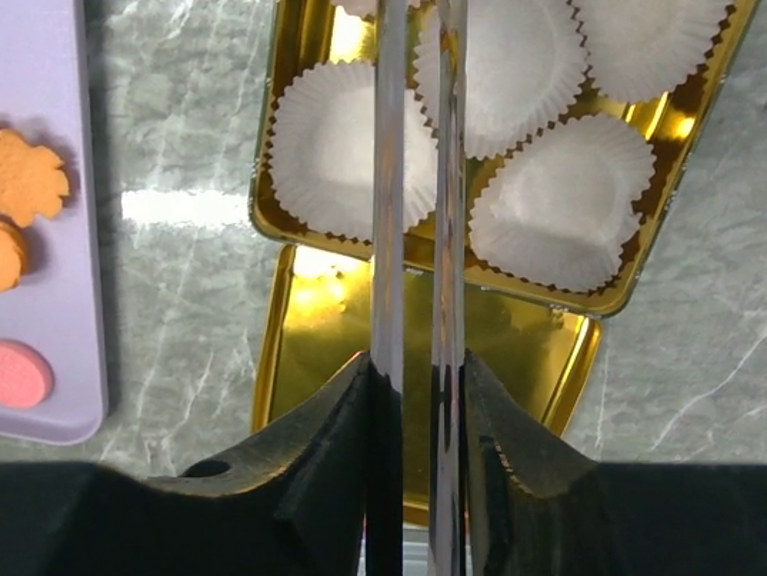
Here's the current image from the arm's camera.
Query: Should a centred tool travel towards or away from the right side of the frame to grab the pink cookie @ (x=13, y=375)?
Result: Away from
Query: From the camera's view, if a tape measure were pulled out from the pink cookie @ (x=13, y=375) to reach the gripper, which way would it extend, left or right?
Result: Right
